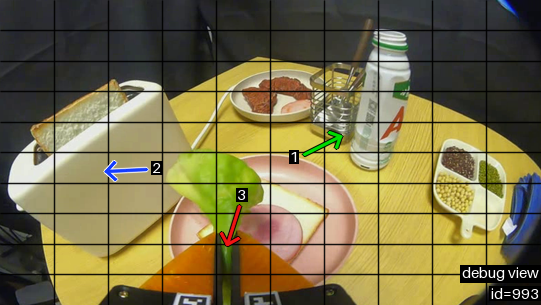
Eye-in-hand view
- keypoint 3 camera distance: 123 millimeters
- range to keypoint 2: 177 millimeters
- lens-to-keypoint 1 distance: 337 millimeters
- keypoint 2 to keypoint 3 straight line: 152 millimeters
